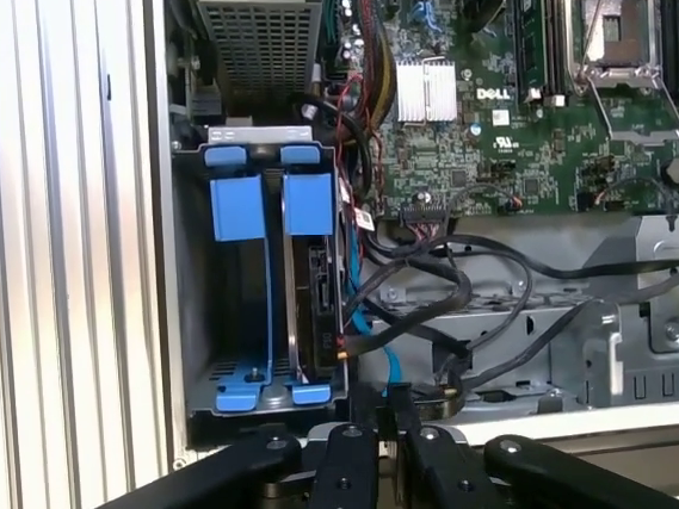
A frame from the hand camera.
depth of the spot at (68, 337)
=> 33.7 cm
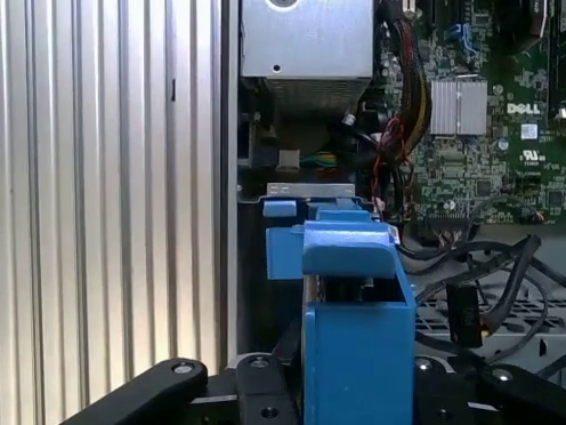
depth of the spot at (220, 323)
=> 39.1 cm
